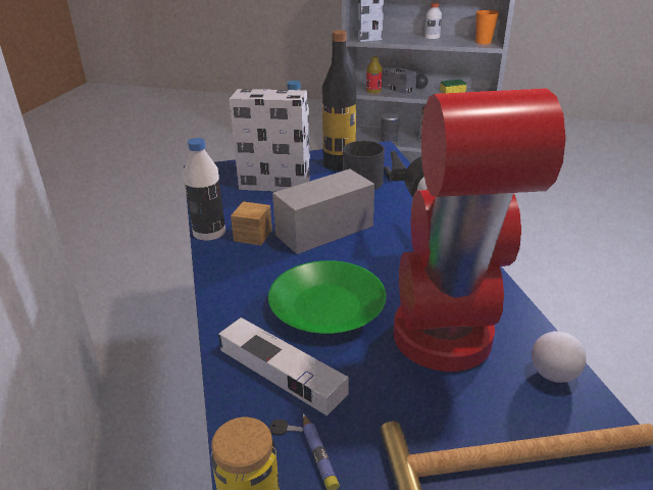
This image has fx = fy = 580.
I want to know how far the mug at pixel (x=365, y=163) is from the camera. No need to be exact. Approximately 122 cm
Who is nearer to the camera, the cube at pixel (x=251, y=223) or the hammer at pixel (x=504, y=451)? The hammer
Compute the depth of the point at (x=289, y=214) in camera coordinates. No need to be exact. Approximately 103 cm
Estimate the camera's range to the point at (x=501, y=218). No need to be exact. Approximately 67 cm
How far off is the jar at pixel (x=244, y=456) from whoever took this picture? No need to be exact. Approximately 55 cm
Does the camera see the point at (x=239, y=294) at a greater distance than the point at (x=127, y=272)? Answer yes or no. No
